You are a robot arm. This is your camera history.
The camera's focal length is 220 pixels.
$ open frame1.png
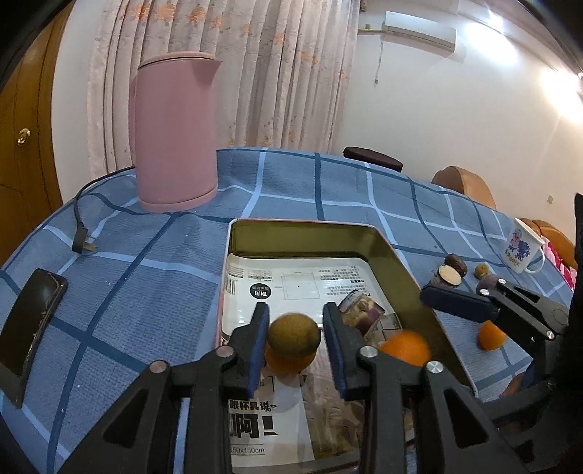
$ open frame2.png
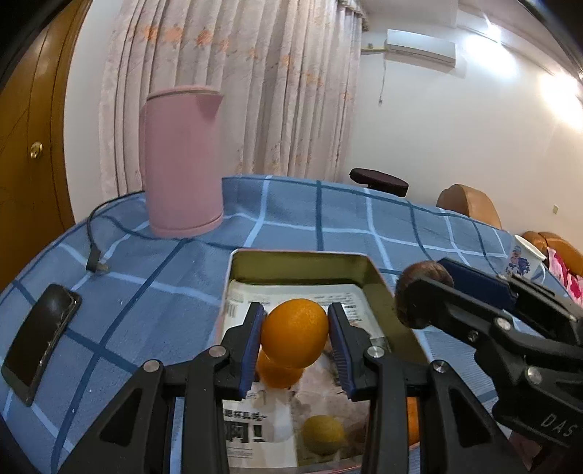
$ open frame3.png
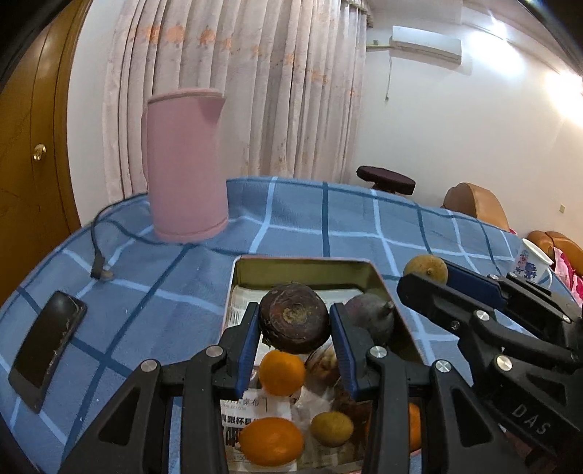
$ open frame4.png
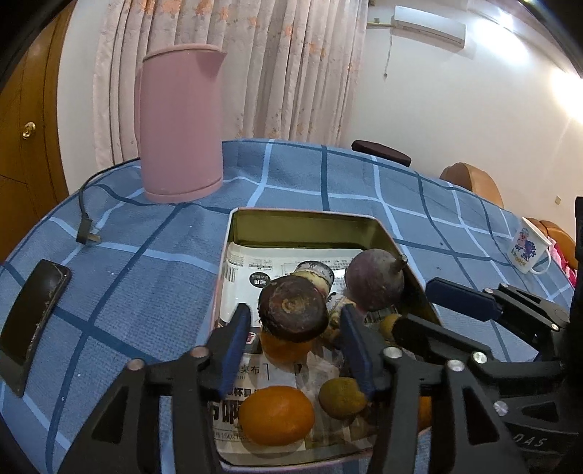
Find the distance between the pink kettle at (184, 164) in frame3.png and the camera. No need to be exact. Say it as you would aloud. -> two hundred sixty-two millimetres
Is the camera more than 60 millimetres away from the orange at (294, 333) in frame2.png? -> yes
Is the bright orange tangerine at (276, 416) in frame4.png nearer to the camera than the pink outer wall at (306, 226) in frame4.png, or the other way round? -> the bright orange tangerine
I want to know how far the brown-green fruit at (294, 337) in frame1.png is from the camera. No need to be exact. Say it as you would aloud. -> ninety-nine millimetres
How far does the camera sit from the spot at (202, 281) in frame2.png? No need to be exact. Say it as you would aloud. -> two hundred thirty-six millimetres
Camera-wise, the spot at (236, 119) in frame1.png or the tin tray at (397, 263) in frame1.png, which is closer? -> the tin tray at (397, 263) in frame1.png
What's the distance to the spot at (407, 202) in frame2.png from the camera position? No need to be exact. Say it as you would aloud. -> four hundred forty-two millimetres
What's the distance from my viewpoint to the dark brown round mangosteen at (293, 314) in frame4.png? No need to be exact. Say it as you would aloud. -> one hundred four millimetres
